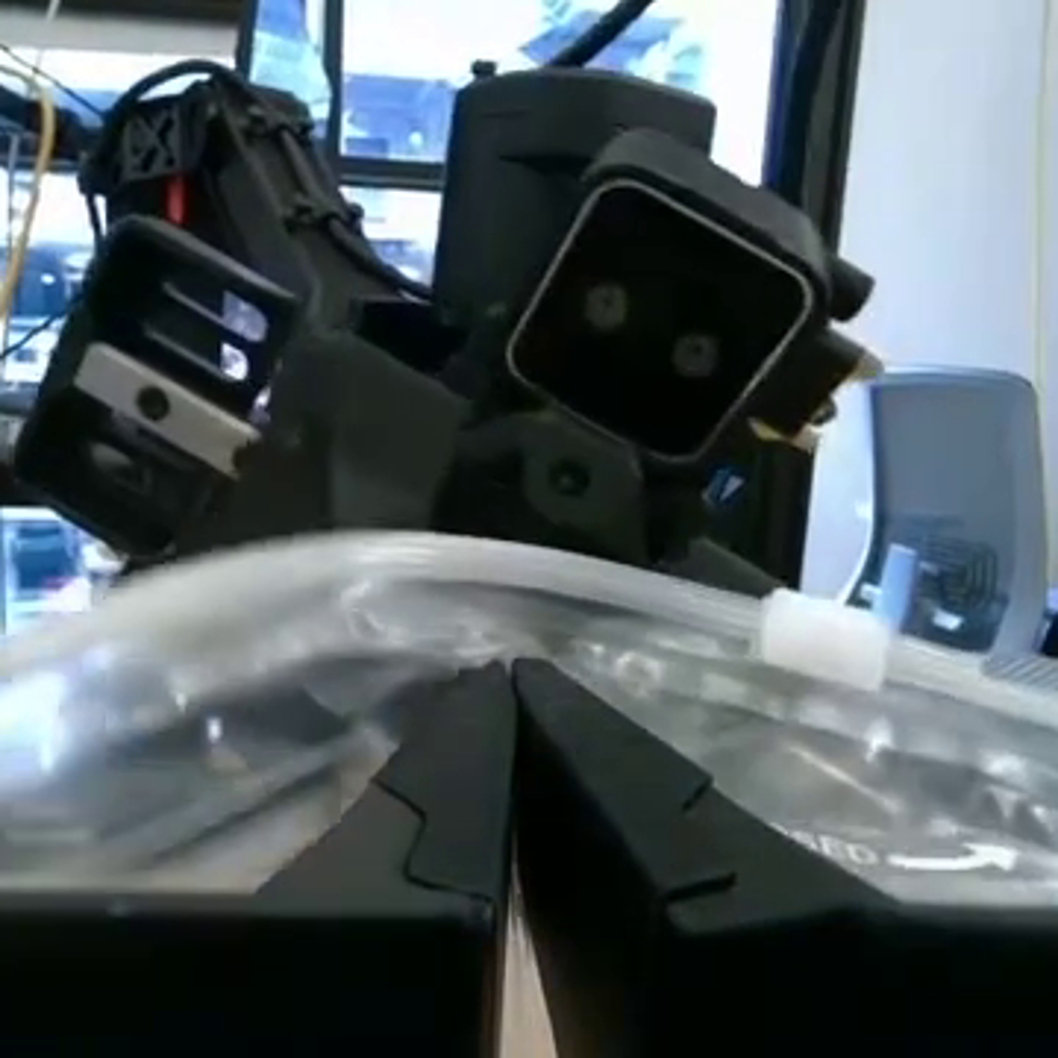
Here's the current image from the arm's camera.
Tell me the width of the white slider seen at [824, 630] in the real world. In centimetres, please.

Roughly 1.3 centimetres.

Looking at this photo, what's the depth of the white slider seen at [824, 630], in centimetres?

Looks like 15.4 centimetres.

